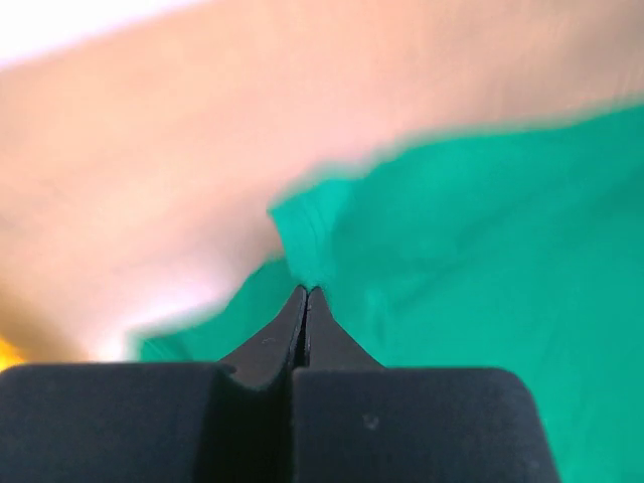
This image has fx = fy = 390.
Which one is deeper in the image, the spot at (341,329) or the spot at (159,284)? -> The spot at (159,284) is deeper.
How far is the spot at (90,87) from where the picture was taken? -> About 15.3 inches from the camera.
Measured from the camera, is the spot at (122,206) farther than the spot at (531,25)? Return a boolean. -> False
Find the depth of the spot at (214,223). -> That's 15.2 inches.
